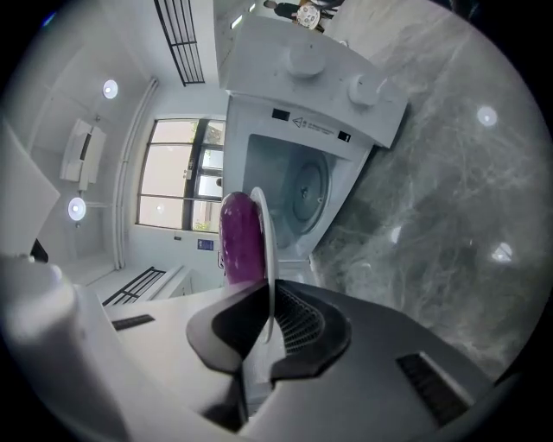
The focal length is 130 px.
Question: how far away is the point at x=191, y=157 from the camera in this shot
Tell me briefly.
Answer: 3.11 meters from the camera.

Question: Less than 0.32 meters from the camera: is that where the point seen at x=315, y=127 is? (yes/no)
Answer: yes

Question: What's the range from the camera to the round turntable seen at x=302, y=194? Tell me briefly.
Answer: 0.38 meters from the camera.

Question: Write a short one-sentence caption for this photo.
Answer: A gripper holds a plate with a purple item on it beside an open white appliance in a bright room.

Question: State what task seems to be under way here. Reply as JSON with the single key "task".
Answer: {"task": "moving a plate of purple food into or out of a microwave"}

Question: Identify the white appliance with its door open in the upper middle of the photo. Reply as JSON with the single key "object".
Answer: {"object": "microwave oven"}

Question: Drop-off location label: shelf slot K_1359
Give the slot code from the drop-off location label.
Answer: K_1359

